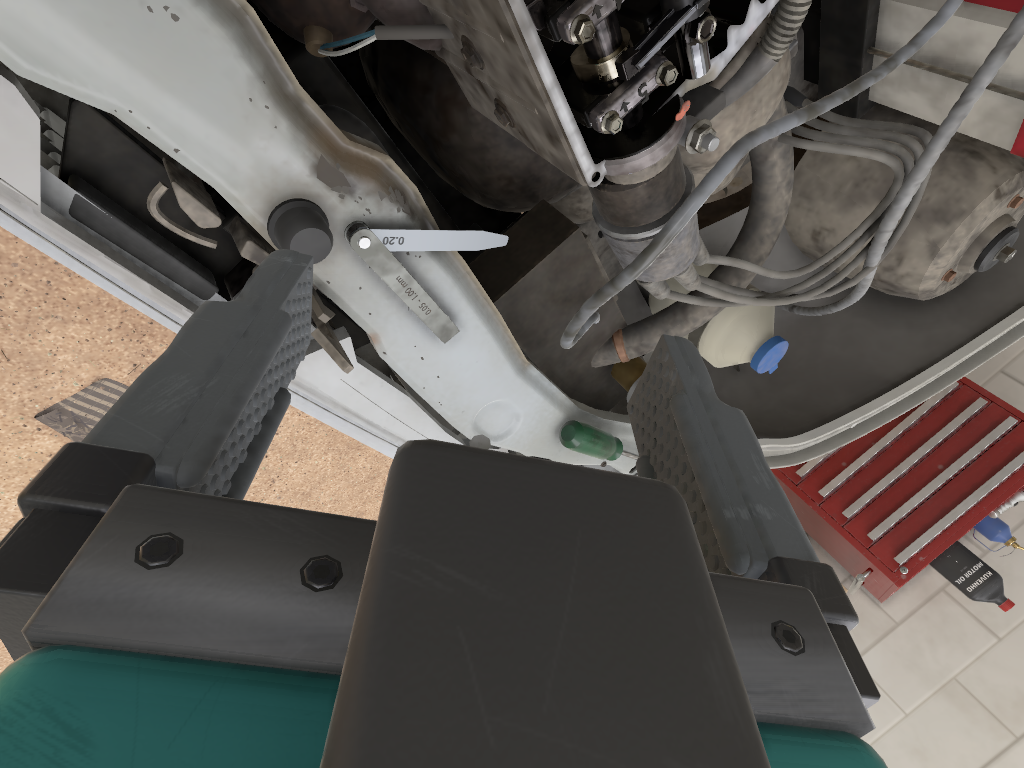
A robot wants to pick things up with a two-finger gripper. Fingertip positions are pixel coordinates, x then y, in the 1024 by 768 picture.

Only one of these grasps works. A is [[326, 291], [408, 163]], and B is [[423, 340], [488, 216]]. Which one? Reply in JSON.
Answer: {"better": "B", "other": "off_balance"}

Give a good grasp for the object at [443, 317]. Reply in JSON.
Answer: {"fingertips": [[384, 317], [453, 198]]}

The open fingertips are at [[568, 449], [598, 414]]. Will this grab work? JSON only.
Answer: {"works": true}

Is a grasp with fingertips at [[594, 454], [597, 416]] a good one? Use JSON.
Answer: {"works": false, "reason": "slips"}

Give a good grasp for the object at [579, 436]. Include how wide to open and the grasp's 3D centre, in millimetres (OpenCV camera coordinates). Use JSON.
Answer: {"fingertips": [[572, 452], [603, 412]], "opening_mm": 54, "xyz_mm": [75, 49, 556]}

